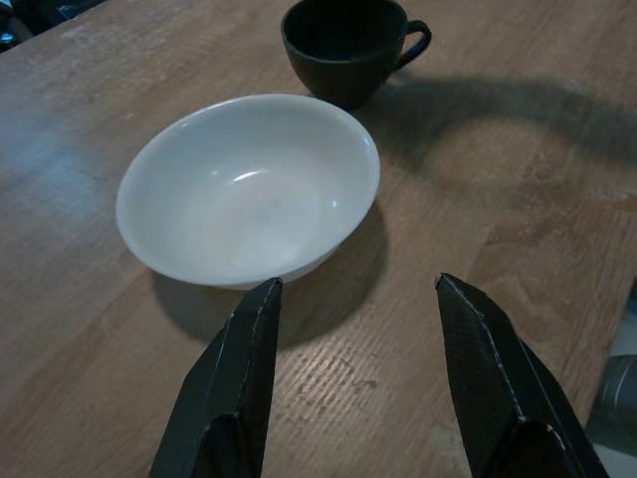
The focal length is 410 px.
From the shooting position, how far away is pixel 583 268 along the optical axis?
246 mm

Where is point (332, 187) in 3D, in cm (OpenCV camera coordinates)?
(0.8, -3.3, 27.5)

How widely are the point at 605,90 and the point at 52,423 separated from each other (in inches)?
17.70

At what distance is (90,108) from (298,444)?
34.4cm

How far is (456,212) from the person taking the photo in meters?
0.273

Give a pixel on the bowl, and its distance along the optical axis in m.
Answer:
(249, 190), 0.285 m

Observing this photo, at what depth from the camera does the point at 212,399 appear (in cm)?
6.7

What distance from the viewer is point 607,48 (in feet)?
1.203

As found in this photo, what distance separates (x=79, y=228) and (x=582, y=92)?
0.405 metres

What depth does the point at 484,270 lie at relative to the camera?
0.812 ft

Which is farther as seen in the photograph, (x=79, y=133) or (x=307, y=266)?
(x=79, y=133)

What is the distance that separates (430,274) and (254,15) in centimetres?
36.4

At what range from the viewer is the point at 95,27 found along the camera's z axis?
452 millimetres

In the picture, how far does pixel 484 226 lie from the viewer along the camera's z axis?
0.265 meters

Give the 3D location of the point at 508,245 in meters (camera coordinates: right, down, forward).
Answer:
(0.117, 0.005, 0.257)

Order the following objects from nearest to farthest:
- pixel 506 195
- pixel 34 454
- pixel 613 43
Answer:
pixel 34 454
pixel 506 195
pixel 613 43

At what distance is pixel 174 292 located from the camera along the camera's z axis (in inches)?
9.89

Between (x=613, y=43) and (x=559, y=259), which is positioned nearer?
(x=559, y=259)
